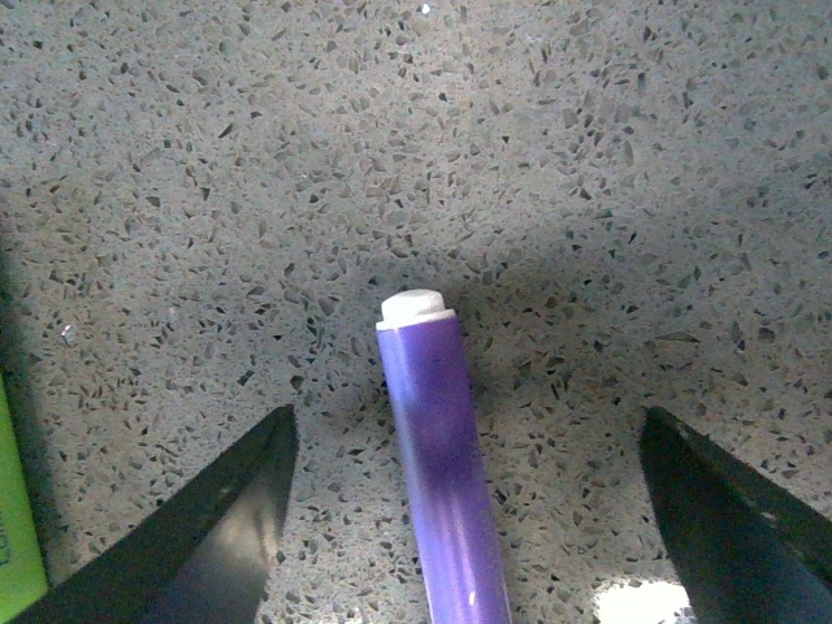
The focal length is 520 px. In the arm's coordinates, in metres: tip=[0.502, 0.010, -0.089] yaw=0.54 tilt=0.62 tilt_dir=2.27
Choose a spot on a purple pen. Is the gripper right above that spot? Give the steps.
Purple pen: at (437, 456)
Spot straight below the gripper: (461, 428)
Gap right in the picture ≈ -0.005 m
Gap up in the picture ≈ -0.004 m
Picture right, in the arm's axes = (cos(yaw), sin(yaw)) = (cos(0.54), sin(0.54)) = (0.858, 0.514)
Picture up, in the arm's axes = (-sin(yaw), cos(yaw)) = (-0.514, 0.858)
Move = gap right × picture right + gap up × picture up = -0.005 × (0.858, 0.514) + (-0.004) × (-0.514, 0.858) = (-0.002, -0.006) m
Goal = tip + move = (0.502, 0.010) + (-0.002, -0.006) = (0.500, 0.004) m
Length of the move = √((-0.002)² + (-0.006)²) = 0.006 m
Lined up (within 0.02 m)? 0.006 < 0.02, so yes
